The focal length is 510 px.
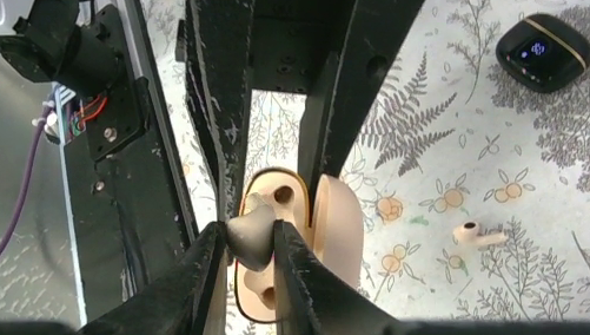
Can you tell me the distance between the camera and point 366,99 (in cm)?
17.3

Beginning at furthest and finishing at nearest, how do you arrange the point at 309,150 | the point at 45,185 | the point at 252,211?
the point at 45,185
the point at 309,150
the point at 252,211

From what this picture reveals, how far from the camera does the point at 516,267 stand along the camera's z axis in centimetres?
32.2

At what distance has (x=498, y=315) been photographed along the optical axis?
0.317 metres

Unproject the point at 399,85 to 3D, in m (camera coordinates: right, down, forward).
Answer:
(0.079, -0.063, 0.398)

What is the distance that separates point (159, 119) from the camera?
510mm

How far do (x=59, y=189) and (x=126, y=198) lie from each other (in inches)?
4.15

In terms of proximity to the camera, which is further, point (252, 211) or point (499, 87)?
point (499, 87)

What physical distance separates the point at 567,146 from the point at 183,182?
11.98 inches

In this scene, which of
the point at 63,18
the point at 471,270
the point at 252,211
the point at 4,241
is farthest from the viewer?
the point at 4,241

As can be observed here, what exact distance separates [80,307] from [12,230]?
0.437ft

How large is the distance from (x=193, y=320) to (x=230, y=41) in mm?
100

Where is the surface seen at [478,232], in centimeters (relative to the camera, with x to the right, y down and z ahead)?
(11.7, 4.2, 33.8)

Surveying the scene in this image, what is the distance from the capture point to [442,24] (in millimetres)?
399

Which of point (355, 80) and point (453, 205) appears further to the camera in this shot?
point (453, 205)

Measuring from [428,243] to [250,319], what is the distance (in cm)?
20.3

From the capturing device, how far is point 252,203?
0.160m

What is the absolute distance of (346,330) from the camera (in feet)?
0.240

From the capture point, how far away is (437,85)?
0.384 meters

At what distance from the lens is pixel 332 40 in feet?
0.603

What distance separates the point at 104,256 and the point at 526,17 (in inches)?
15.76

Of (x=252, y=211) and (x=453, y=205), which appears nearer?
(x=252, y=211)

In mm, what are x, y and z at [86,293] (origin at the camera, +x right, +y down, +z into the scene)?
(-197, 118, 464)
